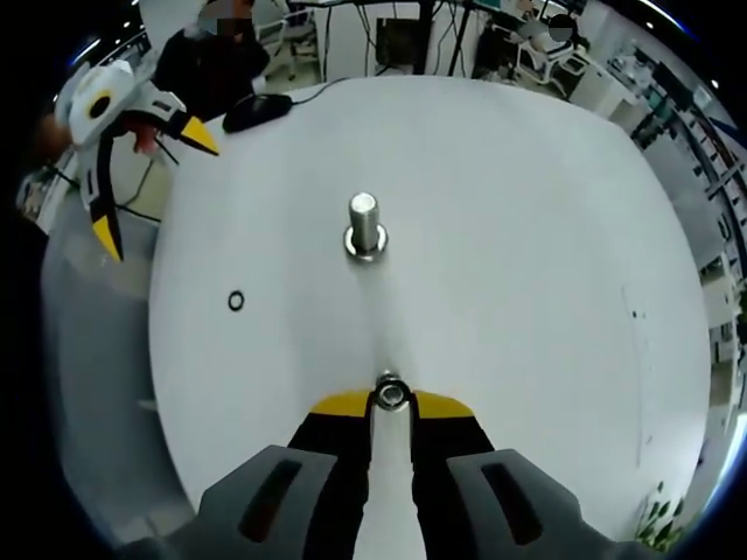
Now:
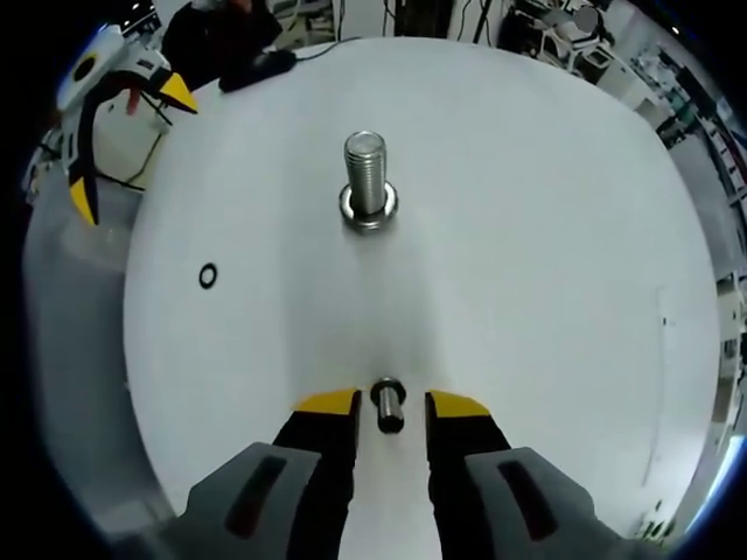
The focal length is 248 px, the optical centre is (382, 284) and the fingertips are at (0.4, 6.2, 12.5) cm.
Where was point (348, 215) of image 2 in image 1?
[350, 250]
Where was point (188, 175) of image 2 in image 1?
[204, 212]
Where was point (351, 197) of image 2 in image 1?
[353, 237]
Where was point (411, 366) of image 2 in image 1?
[404, 371]
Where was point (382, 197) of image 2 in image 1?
[376, 238]
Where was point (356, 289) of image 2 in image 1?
[359, 309]
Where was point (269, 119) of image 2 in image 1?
[272, 160]
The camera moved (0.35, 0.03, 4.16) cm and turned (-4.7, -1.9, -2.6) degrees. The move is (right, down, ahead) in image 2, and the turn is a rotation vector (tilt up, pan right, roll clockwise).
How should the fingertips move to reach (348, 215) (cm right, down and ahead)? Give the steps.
Same point in image 1: (350, 250)
Lens distortion: too large to triangulate
Estimated depth ≈ 14.6 cm
Right of the camera ≈ -2.1 cm
Down from the camera ≈ -4.2 cm
From the fingertips = (right, down, depth) - fingertips = (-2.1, -4.2, 14.6) - (0.4, 6.2, 12.5) = (-2.5, -10.4, 2.1) cm
Is that point where the fingertips would close? no
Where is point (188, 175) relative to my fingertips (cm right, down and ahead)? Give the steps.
Same point in image 1: (204, 212)
Lens distortion: too large to triangulate
Estimated depth ≈ 17.4 cm
Right of the camera ≈ -19.6 cm
Down from the camera ≈ -11.0 cm
From the fingertips = (right, down, depth) - fingertips = (-19.6, -11.0, 17.4) - (0.4, 6.2, 12.5) = (-20.0, -17.2, 4.9) cm
Is that point where the fingertips would close? no
